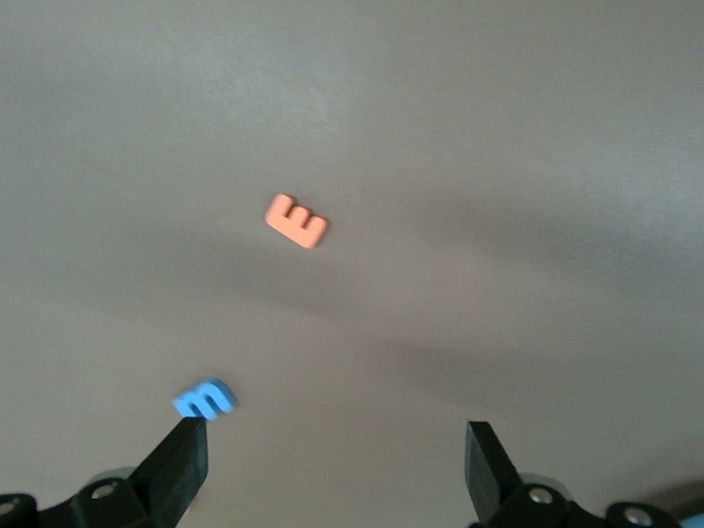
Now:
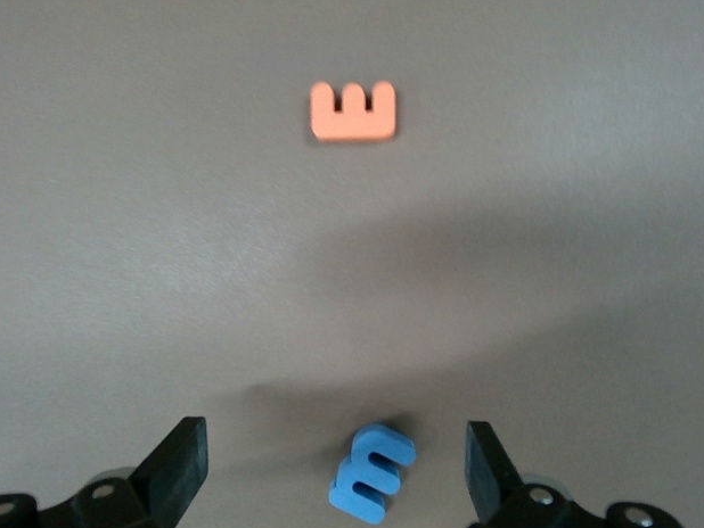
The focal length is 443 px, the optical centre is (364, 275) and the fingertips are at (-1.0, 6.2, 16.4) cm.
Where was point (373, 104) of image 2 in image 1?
[307, 225]
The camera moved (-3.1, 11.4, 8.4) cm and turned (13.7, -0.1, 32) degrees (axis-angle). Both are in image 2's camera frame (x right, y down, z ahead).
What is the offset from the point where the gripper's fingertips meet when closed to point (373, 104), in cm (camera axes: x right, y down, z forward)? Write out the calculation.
Match in image 1: (307, 225)
Lens distortion: small
Corrected for the turn = (307, 225) rotated by (-13.7, 0.1, -32) degrees = (318, 364)
Shift in y = 364 - 104 = 260 px
Pixels from centre = 364 - 275 = 89 px
Depth = (focal length × move down - pixels from centre × move ahead) / shift = (443 × 11.4 - 89 × 8.4) / 260 = (5050.2 - 747.6) / 260 = 4302.6 / 260 = 16.5 cm
Right of the camera = (x - centre x) × depth / focal length = (373 - 364) × 16.5 / 443 = 0.3 cm
Down from the camera = (y - centre y) × depth / focal length = (104 - 275) × 16.5 / 443 = -6.4 cm
Offset = (right, down, depth) - fingertips = (0.3, -6.4, 16.5) - (-1.0, 6.2, 16.4) = (1.3, -12.6, 0.1) cm
If I closed now, would that point be between the fingertips? no
